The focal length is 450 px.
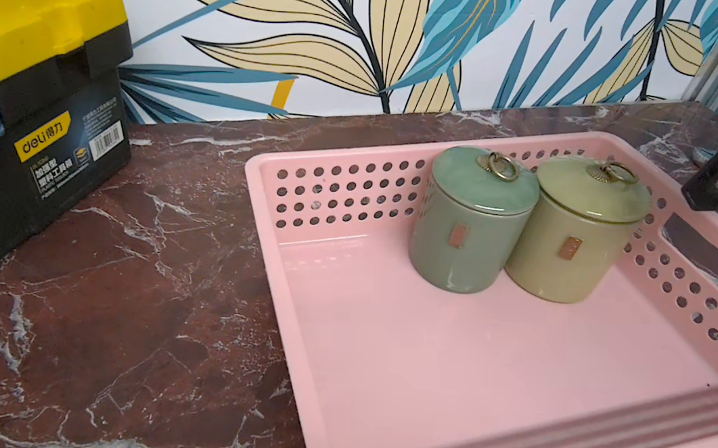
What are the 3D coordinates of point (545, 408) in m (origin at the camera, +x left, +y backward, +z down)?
(-0.124, -0.321, 0.118)

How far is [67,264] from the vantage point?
0.343 meters

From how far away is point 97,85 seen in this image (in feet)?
1.236

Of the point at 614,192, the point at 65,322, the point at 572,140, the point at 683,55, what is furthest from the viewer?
the point at 683,55

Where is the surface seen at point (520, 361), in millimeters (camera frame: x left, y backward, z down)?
(-116, -347, 96)

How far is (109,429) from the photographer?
0.256 m

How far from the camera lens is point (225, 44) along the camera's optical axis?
52.3cm

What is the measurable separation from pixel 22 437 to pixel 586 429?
0.356 meters

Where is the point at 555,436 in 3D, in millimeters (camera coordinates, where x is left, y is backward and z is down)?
(-126, -307, 130)

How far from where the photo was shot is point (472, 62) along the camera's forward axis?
0.652 m

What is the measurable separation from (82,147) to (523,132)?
514 millimetres

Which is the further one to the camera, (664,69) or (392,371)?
(664,69)

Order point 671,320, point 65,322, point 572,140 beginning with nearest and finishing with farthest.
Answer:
1. point 65,322
2. point 671,320
3. point 572,140

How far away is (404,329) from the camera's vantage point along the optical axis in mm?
350

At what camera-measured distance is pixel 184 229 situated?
15.50 inches

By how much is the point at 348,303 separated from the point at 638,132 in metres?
0.517

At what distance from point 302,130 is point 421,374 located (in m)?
0.326

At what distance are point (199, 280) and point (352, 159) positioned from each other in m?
0.153

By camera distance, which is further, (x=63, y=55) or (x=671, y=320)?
(x=671, y=320)

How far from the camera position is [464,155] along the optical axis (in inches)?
14.39

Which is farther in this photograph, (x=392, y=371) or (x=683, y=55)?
(x=683, y=55)

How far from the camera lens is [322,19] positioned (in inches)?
21.53

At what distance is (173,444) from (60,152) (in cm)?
24.7
